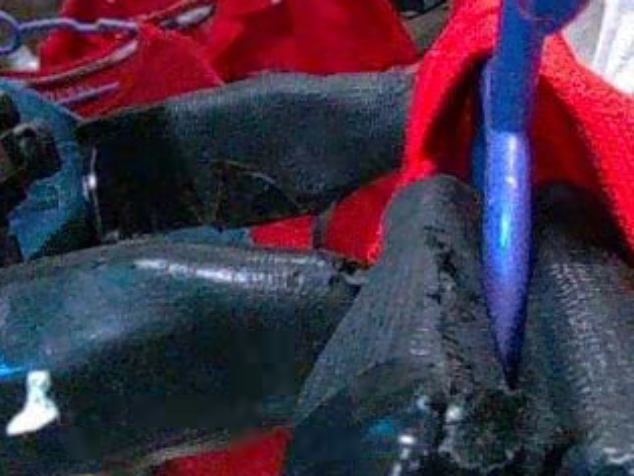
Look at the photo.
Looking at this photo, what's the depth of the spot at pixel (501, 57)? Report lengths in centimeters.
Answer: 7.3 cm.
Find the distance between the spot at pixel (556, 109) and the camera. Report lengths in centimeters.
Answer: 8.2 cm.
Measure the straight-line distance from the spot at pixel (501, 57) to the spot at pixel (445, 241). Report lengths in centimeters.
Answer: 1.8 cm.
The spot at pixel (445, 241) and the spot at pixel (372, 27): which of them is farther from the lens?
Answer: The spot at pixel (372, 27).
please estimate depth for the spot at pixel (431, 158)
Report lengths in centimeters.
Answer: 9.2 cm.
